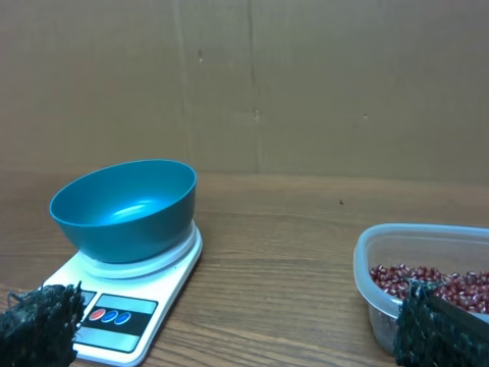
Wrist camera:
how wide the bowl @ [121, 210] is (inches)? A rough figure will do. roughly 5 inches
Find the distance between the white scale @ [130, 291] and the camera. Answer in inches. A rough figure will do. roughly 14 inches
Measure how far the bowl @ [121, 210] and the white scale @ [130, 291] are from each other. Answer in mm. roughly 142 millimeters
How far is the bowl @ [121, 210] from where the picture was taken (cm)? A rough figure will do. roughly 45 centimeters
